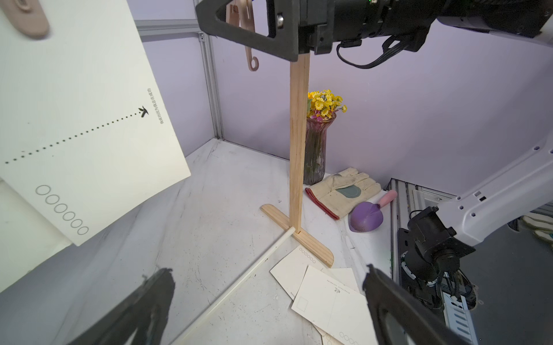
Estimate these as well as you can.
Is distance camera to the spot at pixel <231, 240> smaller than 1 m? Yes.
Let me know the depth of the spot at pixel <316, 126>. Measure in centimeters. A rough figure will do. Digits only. 54
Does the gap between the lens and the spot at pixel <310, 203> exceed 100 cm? No.
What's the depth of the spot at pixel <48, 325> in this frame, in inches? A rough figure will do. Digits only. 13
